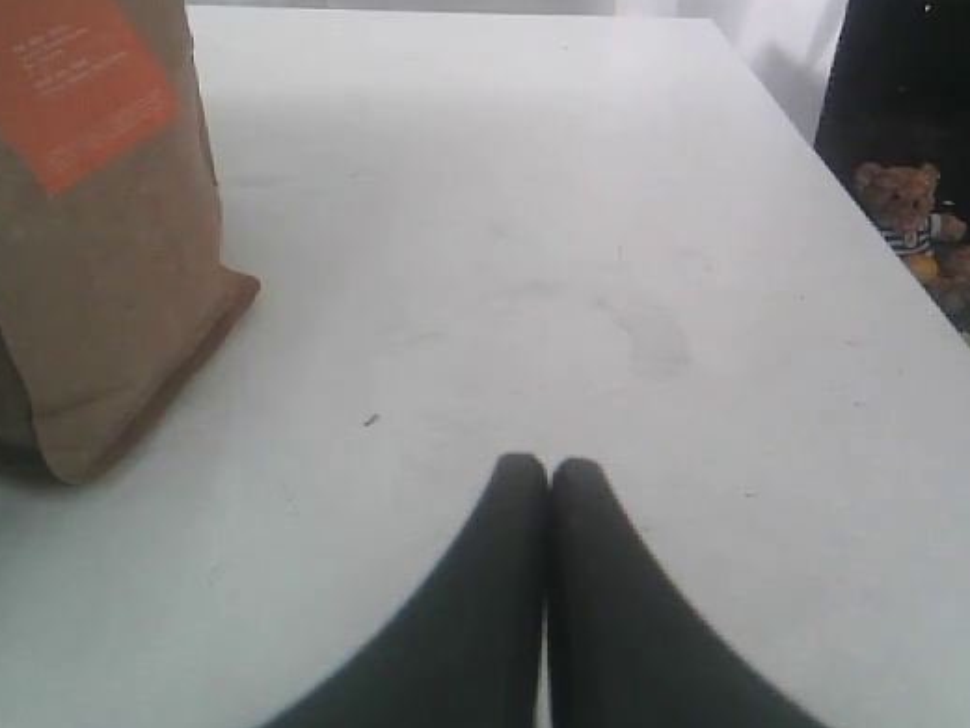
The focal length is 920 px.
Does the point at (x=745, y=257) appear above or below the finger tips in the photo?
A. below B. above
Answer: B.
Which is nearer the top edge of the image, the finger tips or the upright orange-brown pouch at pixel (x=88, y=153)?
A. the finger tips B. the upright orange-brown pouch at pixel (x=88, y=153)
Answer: B.
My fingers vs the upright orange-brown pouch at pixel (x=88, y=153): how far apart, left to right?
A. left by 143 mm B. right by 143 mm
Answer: A.
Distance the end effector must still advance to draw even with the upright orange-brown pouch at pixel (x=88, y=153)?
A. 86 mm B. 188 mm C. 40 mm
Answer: B.
